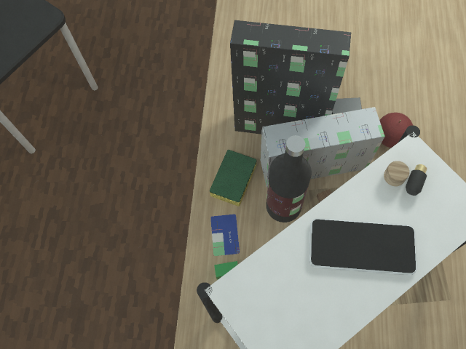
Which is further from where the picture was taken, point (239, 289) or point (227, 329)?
point (227, 329)

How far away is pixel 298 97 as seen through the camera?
3.229ft

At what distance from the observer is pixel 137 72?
224.9 cm

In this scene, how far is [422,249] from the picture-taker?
0.725 metres

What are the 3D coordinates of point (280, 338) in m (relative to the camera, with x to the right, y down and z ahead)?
(0.064, 0.221, 0.684)

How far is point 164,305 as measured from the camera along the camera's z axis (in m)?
1.859

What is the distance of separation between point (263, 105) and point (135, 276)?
1.103 metres

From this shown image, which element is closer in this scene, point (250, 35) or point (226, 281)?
point (226, 281)

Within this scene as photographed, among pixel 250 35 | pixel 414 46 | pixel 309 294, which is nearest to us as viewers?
pixel 309 294

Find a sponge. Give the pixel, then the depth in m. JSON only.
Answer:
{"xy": [233, 177], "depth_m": 1.079}

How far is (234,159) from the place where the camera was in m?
1.096

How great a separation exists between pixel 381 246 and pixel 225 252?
404mm

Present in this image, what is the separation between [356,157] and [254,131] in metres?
0.237

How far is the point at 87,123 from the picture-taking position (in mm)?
2157

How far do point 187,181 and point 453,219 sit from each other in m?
1.398

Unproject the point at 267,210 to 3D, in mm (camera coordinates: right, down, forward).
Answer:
(73, 76, 1074)

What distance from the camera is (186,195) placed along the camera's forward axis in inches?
79.56

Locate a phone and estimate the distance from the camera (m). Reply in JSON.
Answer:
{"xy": [362, 246], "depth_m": 0.720}

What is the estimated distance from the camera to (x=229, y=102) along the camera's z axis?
1.186m
